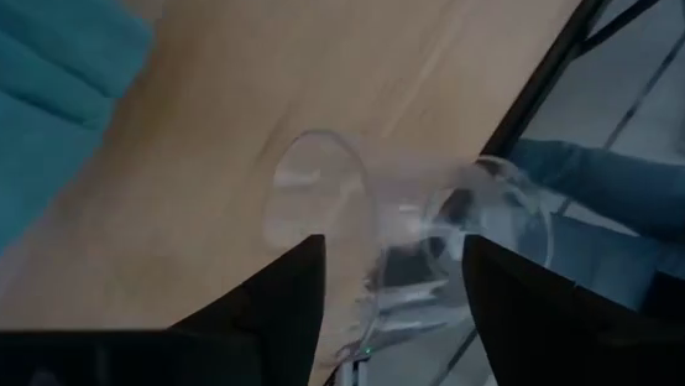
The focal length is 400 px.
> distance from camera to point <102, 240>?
Point <102, 240> is at a depth of 136 millimeters.
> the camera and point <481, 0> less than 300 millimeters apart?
yes
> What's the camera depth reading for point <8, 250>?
Relative to the camera, point <8, 250> sits at a depth of 124 millimeters.
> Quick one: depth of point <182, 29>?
The distance between the lens and point <182, 29> is 118 millimeters.
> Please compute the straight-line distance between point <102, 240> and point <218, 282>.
Measured point to point, point <102, 240> and point <218, 282> are 47 millimeters apart.
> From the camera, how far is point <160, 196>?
The estimated depth of point <160, 196> from the camera is 138 millimeters.
